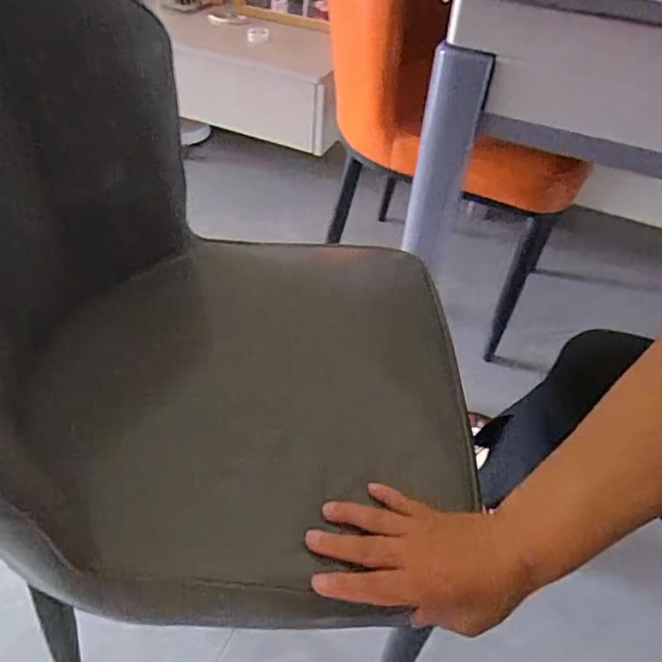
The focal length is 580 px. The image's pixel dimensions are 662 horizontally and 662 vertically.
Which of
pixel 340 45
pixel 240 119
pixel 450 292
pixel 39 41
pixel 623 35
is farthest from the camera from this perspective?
pixel 450 292

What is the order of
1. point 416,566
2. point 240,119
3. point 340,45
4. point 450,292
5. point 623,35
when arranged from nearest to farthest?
point 416,566, point 623,35, point 340,45, point 240,119, point 450,292

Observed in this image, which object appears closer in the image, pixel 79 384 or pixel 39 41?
pixel 39 41

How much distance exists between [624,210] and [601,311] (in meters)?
0.321

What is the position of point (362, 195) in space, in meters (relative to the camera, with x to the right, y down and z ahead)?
(0.082, -0.369, 1.532)

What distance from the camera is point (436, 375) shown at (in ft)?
2.708

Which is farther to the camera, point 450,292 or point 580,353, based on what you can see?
point 450,292

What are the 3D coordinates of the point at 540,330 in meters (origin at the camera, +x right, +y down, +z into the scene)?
(0.508, -0.008, 1.429)

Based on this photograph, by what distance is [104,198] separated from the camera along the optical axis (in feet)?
2.092

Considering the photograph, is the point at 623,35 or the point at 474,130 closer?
the point at 623,35

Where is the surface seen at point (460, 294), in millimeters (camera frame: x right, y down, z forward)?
(358, -110, 1628)

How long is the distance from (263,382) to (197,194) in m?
1.004

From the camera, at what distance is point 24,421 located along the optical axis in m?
0.660

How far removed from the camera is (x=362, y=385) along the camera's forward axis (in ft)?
2.652

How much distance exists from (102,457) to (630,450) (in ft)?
1.880

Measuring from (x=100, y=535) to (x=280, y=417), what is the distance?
25.8 cm

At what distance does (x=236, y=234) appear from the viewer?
5.432 ft

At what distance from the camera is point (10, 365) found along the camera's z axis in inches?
25.47

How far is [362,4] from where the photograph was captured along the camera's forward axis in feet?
2.819

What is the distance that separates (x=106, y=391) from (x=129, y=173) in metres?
0.266

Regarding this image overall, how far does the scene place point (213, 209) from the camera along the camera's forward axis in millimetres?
1615

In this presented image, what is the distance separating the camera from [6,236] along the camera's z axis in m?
0.605

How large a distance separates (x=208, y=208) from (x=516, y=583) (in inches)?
54.76
